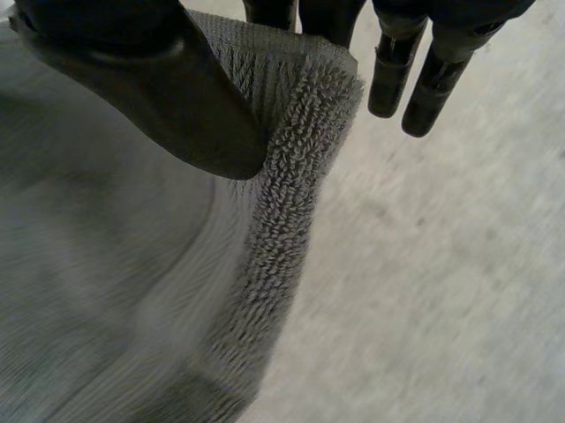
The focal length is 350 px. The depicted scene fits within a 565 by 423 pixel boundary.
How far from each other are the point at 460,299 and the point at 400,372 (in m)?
0.144

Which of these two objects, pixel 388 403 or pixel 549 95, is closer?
pixel 388 403

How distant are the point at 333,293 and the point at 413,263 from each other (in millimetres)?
135

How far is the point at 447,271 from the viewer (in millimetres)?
540

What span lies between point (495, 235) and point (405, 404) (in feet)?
0.958

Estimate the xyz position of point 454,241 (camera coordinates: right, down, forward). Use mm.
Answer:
(277, 52, 549)

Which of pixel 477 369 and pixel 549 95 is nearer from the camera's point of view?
pixel 477 369

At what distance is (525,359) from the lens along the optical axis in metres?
0.500

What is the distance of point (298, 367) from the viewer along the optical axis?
531mm

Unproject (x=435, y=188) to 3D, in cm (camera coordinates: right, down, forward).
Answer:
(25.7, -3.4, 57.1)

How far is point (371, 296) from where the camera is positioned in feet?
1.781

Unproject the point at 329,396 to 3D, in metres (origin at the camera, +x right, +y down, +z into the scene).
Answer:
(0.075, 0.281, 0.517)

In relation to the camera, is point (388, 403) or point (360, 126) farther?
point (360, 126)

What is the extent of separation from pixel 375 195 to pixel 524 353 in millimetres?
316

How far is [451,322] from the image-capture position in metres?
0.522

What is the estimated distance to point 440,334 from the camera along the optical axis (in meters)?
0.520

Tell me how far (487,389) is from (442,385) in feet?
0.203

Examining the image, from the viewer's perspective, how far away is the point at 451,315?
52.4 centimetres

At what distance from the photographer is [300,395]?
0.521 meters

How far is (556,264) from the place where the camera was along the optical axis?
0.524 meters

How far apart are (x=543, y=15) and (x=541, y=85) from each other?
0.143 metres
